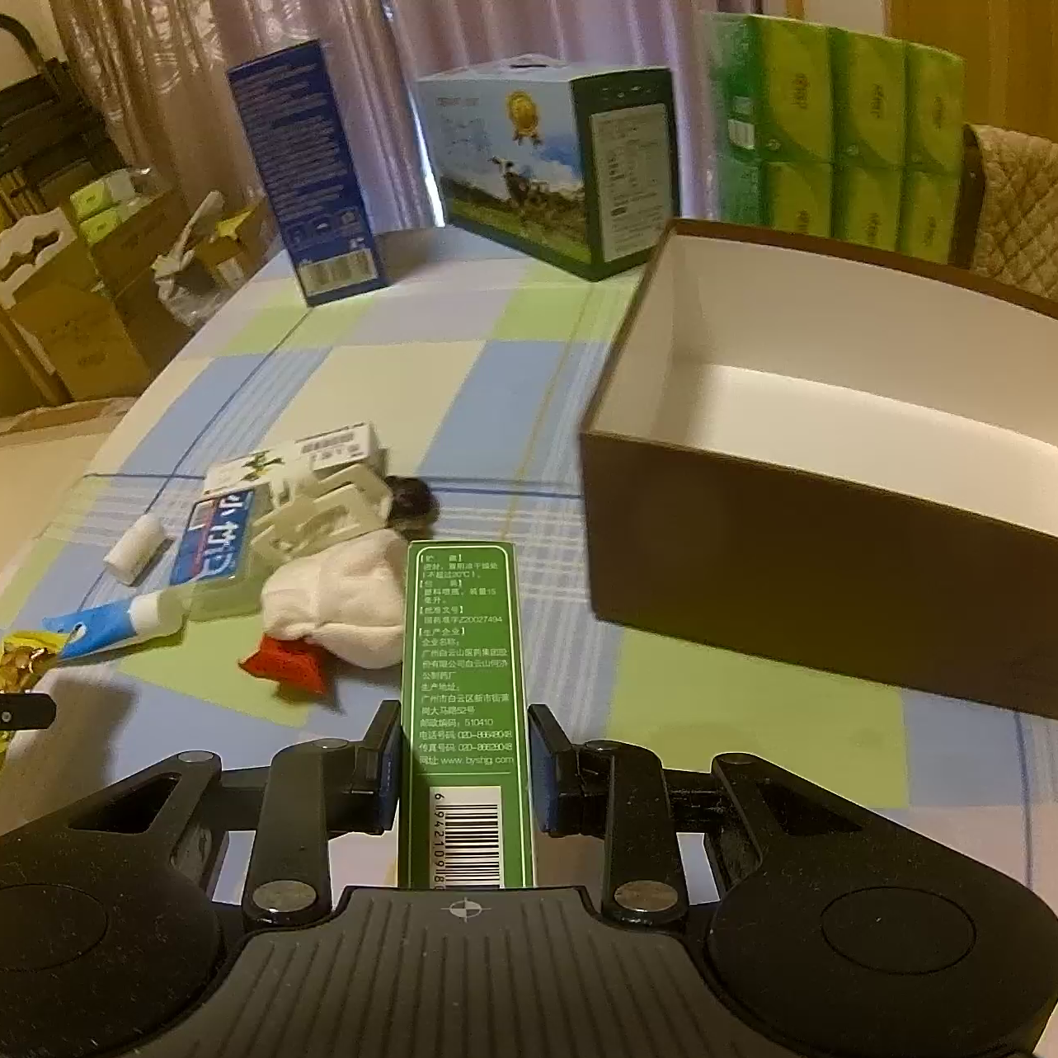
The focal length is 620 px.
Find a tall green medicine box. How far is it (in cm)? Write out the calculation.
Pixel: (463, 660)
Edge pixels: (401, 716), (525, 714)
Apparent size = sqrt((525 - 401)^2 + (716 - 714)^2) = 124 px
Real size: about 2.6 cm
Distance from the camera = focal length * real size / apparent size = 620 * 2.6 / 124 = 13.0 cm
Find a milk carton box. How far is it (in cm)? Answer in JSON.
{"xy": [541, 174], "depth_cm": 47.9}
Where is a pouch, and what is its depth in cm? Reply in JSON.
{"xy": [17, 665], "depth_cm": 28.8}
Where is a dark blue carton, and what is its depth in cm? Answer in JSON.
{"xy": [310, 166], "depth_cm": 47.6}
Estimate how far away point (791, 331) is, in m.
0.36
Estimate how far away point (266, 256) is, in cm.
105.5
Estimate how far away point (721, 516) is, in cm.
21.4
